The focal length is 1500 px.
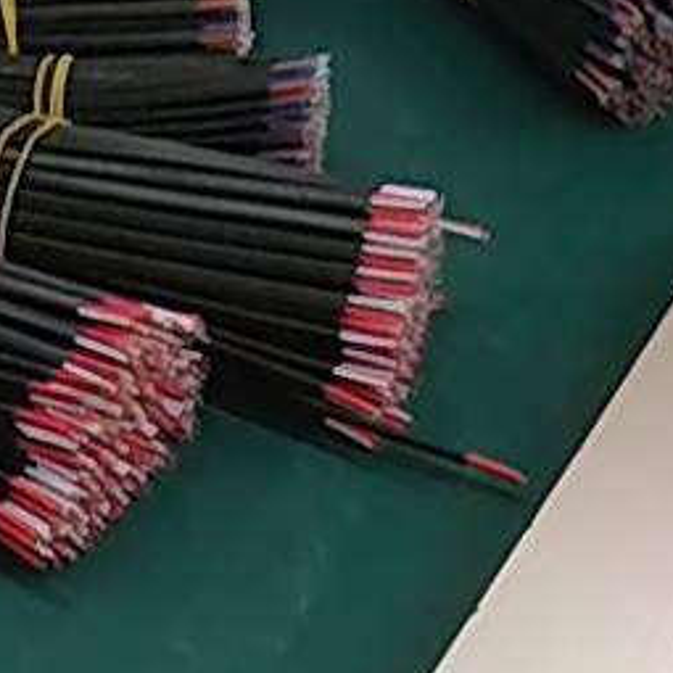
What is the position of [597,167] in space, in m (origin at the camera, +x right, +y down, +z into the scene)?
(0.072, -0.047, 0.428)

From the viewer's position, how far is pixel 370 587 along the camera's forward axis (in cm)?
32.4

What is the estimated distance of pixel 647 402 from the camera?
0.343 metres

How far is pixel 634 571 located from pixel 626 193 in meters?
0.142

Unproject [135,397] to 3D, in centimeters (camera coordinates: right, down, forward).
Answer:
(-4.4, 1.3, 32.6)

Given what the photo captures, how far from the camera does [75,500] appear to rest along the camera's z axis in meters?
0.318

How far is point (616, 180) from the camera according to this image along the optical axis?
42.5 cm

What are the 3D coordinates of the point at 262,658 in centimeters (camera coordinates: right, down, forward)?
(-1.5, 6.8, 31.2)

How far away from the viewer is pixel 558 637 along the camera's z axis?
297 mm

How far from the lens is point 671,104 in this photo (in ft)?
1.452

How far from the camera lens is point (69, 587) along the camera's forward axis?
1.064 feet

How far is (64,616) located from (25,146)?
11.7 cm

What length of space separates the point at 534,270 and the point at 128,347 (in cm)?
12.4

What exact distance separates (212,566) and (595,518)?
83 mm

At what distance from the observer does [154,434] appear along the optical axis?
337 mm

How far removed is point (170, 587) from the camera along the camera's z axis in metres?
0.324

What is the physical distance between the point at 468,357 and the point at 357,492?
51 mm

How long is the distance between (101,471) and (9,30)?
162mm
